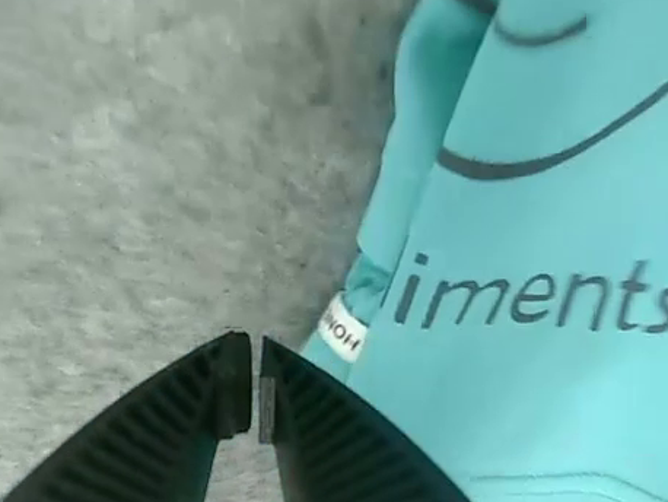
Input: what depth is the teal shirt at <575, 188> at
I need it in cm. Reply in plain English.
Output: Somewhere near 14.8 centimeters.
Input: Next, the distance between the spot at pixel <659, 247> and the teal shirt at <575, 188>. I need it in cm. Reply in plain English.
Output: Estimated: 2.6 centimeters.
Input: How far is the spot at pixel <94, 101> from where the picture was taken? I need it in cm. Reply in plain English.
Output: Roughly 15.0 centimeters.
Input: What is the true 3D distance from the spot at pixel <169, 429> to the spot at pixel <174, 250>? I need it in cm. Reply in plain English.
Output: About 7.5 centimeters.
Input: For this photo, is the spot at pixel <126, 369> or the spot at pixel <169, 429> closer to the camera? Reply in plain English.
Output: The spot at pixel <169, 429> is closer to the camera.
